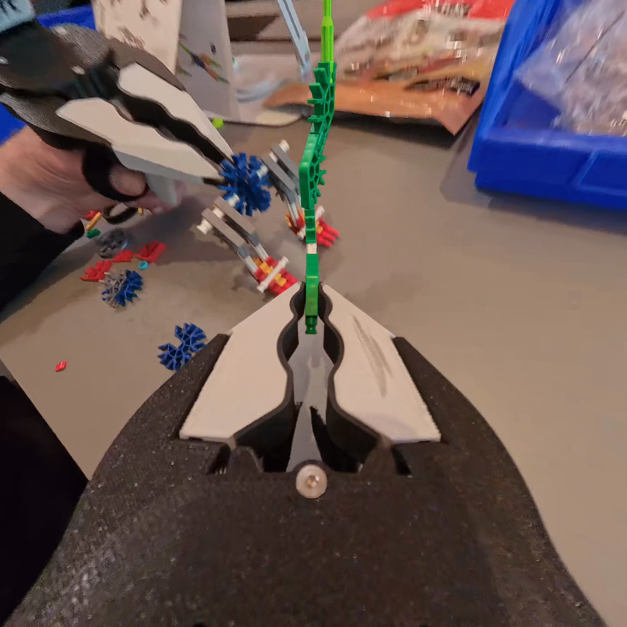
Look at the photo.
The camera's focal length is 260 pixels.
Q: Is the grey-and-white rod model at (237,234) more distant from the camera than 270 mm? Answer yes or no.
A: no
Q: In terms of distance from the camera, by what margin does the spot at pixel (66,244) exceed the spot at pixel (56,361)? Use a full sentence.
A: Seen from the camera, the spot at pixel (66,244) lies further off than the spot at pixel (56,361) by about 52 mm.
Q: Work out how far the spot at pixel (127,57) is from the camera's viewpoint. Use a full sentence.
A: The distance from the camera to the spot at pixel (127,57) is 180 mm.
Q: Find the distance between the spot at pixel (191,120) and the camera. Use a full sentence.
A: Relative to the camera, the spot at pixel (191,120) sits at a depth of 169 mm.
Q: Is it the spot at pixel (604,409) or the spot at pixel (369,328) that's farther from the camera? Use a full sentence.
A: Of the two, the spot at pixel (604,409) and the spot at pixel (369,328), the farther is the spot at pixel (604,409).
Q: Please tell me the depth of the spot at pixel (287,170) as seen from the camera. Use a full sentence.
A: From where the picture was taken, the spot at pixel (287,170) is about 181 mm away.
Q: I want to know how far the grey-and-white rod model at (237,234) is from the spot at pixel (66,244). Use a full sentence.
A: The Euclidean distance from the grey-and-white rod model at (237,234) to the spot at pixel (66,244) measures 246 mm.
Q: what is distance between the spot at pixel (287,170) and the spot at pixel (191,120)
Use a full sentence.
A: Between the spot at pixel (287,170) and the spot at pixel (191,120), the distance is 67 mm.
